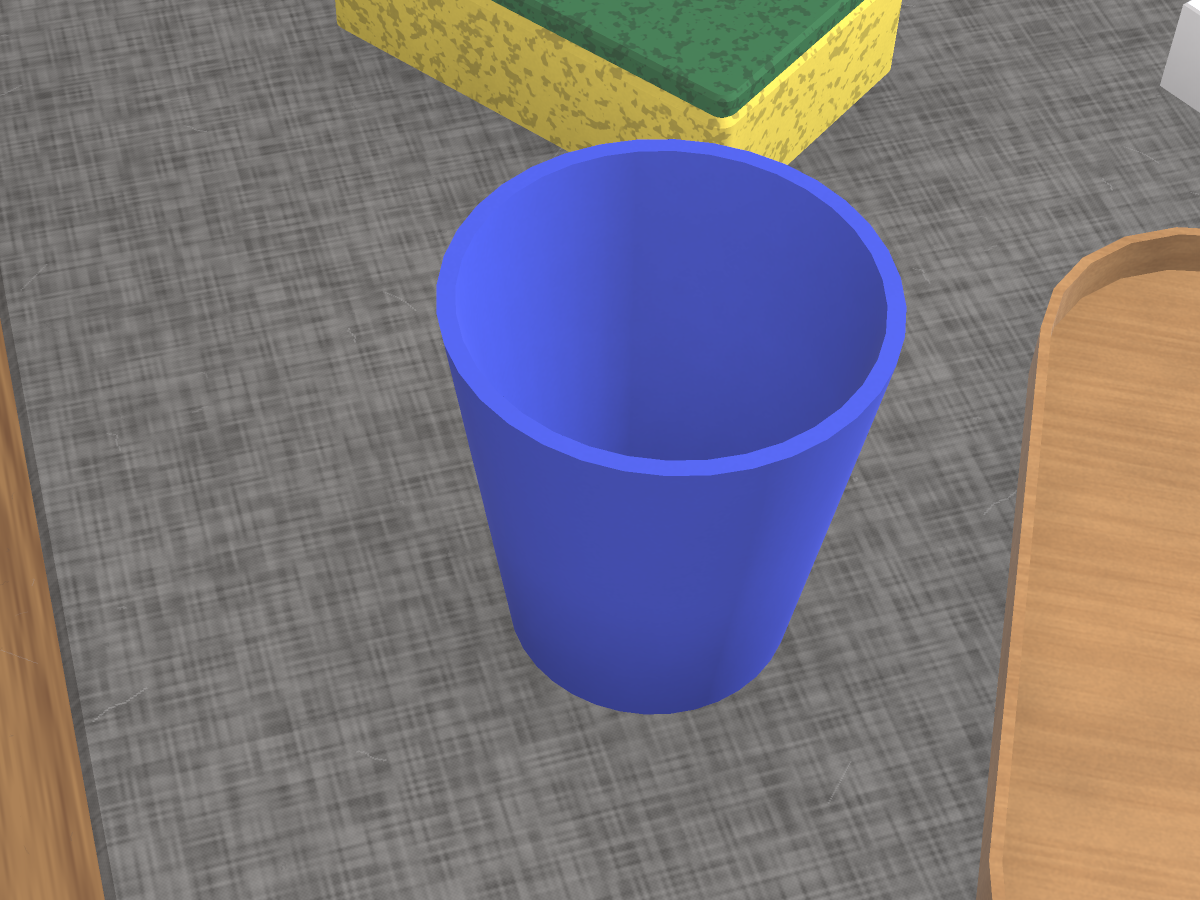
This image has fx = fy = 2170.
Measure the point at column 708, row 407 to the point at column 484, row 528, straight line. Answer in inches. No need to be exact. Just the number.
Answer:
2
Measure how far the point at column 515, row 403 and the point at column 872, row 220 are from each other. Answer in inches. No need to be exact. Just the number.
Answer:
5
What is the depth value of the cup at column 668, row 363 in inches? No need to be exact. Just the number.
Answer:
16
Distance, the point at column 1045, row 656 to the cup at column 668, row 363 in inches? No need to be exact. Just the number.
Answer:
3
From this vantage point, how far off is the point at column 708, row 407 in inches? No need to be exact. Just the number.
Answer:
16
need distance the point at column 517, row 529 to the point at column 191, row 542
Answer in inches. No need to be exact. Just the number.
Answer:
3
Compute the depth of the point at column 1045, row 656 in camera coordinates. Answer in inches. No need to be exact. Just the number.
Answer:
15
Is the point at column 872, row 220 nearer to the camera than the point at column 191, row 542, or the other way round?
Answer:
point at column 191, row 542
